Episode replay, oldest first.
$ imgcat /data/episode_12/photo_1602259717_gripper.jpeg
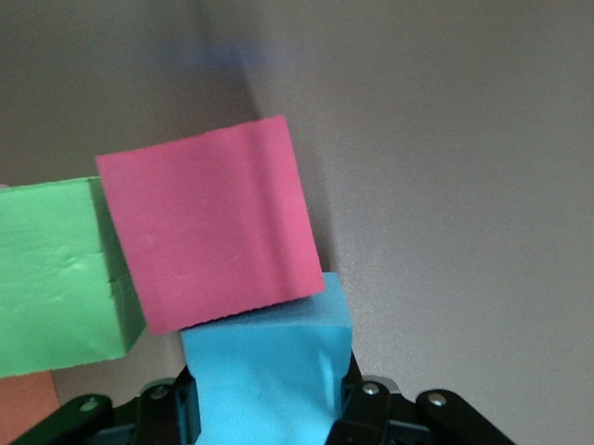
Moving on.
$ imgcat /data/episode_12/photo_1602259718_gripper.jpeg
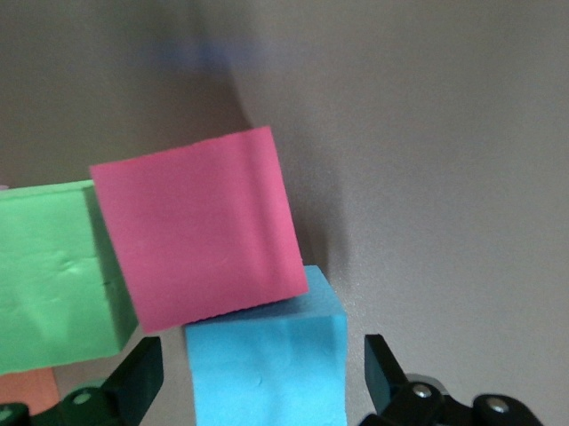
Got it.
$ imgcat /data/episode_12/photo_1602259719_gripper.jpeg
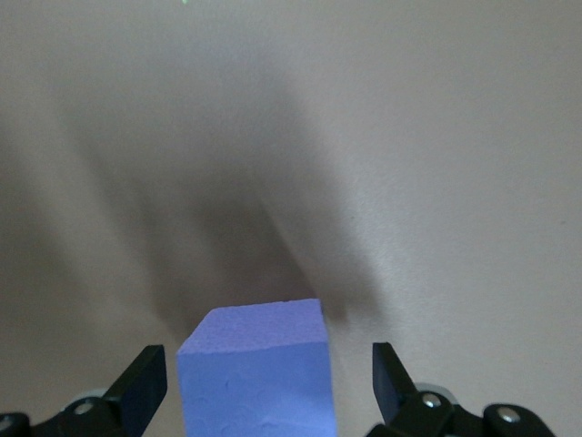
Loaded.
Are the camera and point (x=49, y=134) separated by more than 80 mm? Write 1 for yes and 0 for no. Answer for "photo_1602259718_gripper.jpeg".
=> 1
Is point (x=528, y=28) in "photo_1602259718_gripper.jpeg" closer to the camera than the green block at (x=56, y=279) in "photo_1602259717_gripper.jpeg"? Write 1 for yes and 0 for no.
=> 0
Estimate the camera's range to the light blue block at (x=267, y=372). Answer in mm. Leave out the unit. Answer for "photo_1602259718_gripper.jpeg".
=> 123
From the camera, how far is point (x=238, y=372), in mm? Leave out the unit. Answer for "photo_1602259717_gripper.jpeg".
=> 119
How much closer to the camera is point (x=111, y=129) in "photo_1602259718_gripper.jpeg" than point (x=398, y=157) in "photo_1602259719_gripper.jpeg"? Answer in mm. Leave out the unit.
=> 25
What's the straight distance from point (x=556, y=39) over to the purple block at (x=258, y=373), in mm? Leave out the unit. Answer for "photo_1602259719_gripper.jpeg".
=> 218
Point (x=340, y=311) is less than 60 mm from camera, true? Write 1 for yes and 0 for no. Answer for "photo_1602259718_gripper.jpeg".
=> 0
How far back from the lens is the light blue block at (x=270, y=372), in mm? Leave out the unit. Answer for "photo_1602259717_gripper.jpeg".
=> 119
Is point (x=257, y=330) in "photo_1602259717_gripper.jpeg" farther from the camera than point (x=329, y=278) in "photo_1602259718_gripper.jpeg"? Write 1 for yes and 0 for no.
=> 0
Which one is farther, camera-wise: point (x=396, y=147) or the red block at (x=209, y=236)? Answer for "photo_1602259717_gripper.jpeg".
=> point (x=396, y=147)
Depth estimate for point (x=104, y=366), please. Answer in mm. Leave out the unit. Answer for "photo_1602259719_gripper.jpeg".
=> 186
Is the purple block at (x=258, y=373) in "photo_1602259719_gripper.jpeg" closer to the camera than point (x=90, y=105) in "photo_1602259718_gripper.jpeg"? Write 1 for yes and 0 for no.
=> 1
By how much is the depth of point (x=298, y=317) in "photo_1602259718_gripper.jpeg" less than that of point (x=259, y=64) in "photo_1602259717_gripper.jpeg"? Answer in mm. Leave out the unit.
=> 43
